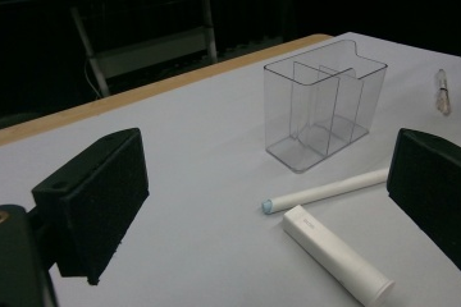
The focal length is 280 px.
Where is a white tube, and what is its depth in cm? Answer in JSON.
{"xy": [357, 275], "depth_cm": 18.6}
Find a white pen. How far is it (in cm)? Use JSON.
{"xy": [286, 201], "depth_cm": 25.7}
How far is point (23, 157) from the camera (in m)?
0.349
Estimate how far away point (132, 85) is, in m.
2.021
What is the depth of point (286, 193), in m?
0.277
